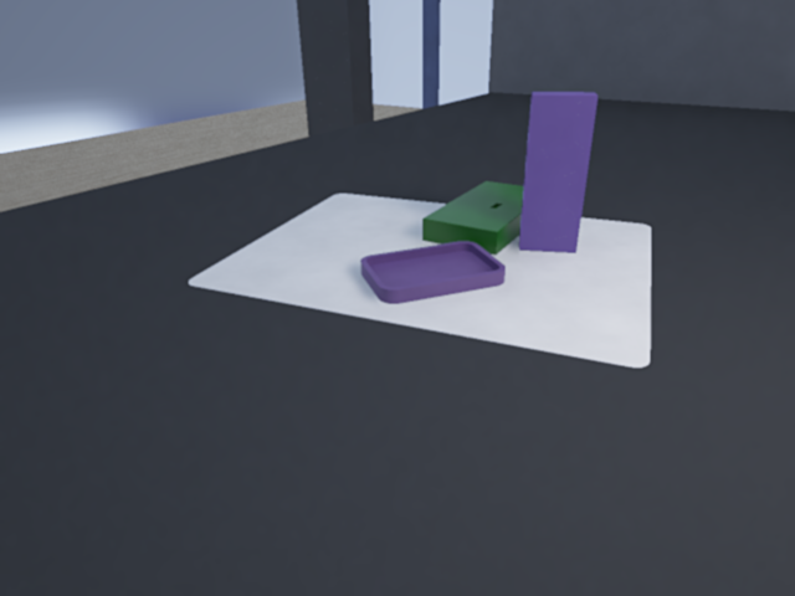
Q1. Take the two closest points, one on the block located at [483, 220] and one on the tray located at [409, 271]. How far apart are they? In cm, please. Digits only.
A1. 0.9

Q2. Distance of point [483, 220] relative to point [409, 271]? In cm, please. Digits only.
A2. 11.0

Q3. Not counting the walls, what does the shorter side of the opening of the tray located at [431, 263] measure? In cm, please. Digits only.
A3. 6.9

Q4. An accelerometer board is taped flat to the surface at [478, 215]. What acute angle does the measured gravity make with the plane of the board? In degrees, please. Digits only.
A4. 90

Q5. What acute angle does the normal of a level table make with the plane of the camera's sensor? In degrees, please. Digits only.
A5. 27

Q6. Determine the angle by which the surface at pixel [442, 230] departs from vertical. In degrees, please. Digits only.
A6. 0

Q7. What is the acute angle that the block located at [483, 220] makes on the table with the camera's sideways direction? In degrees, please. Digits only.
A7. 58

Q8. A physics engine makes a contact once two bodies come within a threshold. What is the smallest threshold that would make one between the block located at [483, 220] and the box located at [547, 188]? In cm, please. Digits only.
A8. 0.8

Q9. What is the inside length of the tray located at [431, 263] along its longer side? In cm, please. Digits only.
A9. 10.5

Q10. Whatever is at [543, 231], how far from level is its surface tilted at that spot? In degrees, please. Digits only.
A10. 90

